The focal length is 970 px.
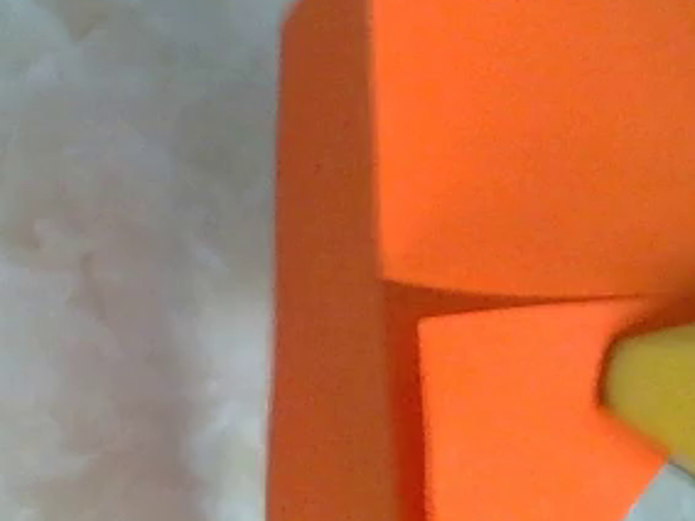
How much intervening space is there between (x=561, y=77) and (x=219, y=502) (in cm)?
16.5

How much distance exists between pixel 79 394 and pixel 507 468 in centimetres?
13.5

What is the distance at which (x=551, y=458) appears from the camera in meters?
0.20

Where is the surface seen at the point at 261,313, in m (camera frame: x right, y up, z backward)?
(-0.030, -0.018, -0.333)

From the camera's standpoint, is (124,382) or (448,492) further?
(124,382)

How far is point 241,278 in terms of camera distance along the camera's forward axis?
1.085 ft

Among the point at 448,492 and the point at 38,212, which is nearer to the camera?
the point at 448,492

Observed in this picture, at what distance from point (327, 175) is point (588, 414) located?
0.08 metres

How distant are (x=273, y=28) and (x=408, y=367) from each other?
0.23 meters

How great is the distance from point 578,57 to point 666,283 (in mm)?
54

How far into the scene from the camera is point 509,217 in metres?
0.20

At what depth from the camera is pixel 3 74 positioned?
285 millimetres

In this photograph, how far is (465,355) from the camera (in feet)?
0.62

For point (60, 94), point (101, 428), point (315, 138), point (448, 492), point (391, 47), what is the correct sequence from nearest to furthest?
point (448, 492) → point (391, 47) → point (315, 138) → point (101, 428) → point (60, 94)

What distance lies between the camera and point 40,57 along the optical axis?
0.30 metres

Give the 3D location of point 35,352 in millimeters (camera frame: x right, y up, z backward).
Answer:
(-87, -26, -266)

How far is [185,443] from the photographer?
0.29m

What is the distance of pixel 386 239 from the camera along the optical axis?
0.20m

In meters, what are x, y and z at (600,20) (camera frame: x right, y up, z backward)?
(0.058, 0.055, -0.223)

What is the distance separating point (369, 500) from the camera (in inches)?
7.83

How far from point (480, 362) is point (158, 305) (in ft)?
0.46

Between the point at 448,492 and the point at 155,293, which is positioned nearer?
the point at 448,492

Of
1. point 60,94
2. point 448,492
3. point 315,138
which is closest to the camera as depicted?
point 448,492
